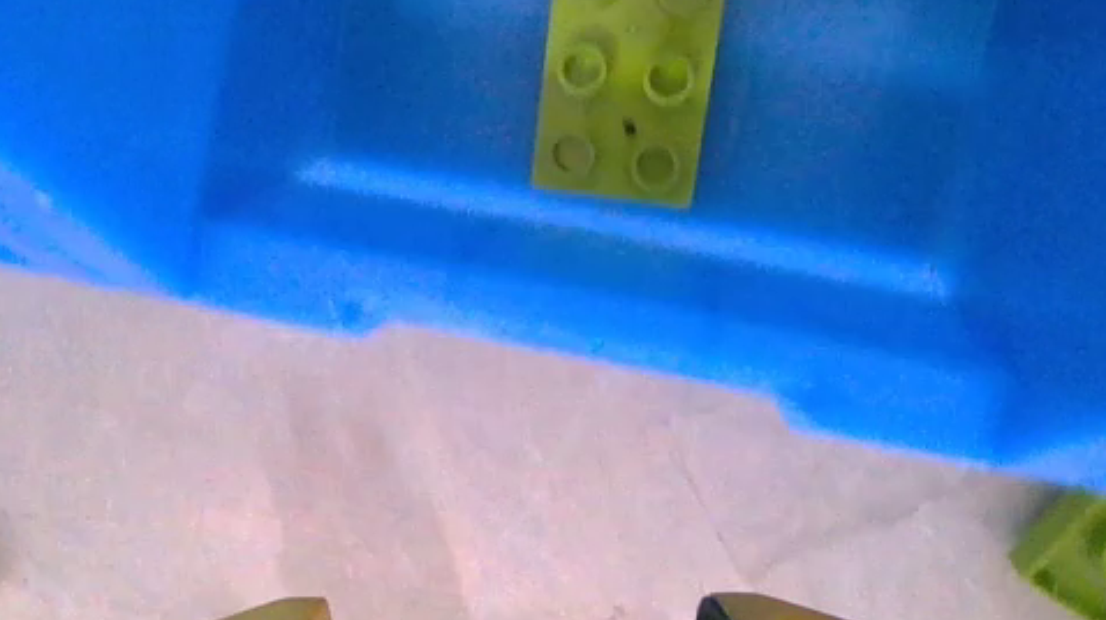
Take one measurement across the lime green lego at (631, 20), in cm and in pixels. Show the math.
Actual span ≈ 3.1 cm
Edge pixels: (552, 11), (717, 31)
Span in pixels = sqrt((717 - 552)^2 + (31 - 11)^2) = 166 px
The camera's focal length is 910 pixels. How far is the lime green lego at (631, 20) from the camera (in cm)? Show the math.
Distance from the camera = focal length * actual span / span in pixels = 910 * 3.1 / 166 = 17.0 cm
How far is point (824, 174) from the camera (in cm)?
17.7
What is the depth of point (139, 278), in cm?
14.0
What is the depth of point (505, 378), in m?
0.204
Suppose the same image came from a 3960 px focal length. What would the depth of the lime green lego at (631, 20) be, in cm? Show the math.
Distance from the camera = focal length * actual span / span in pixels = 3960 * 3.1 / 166 = 74.0 cm
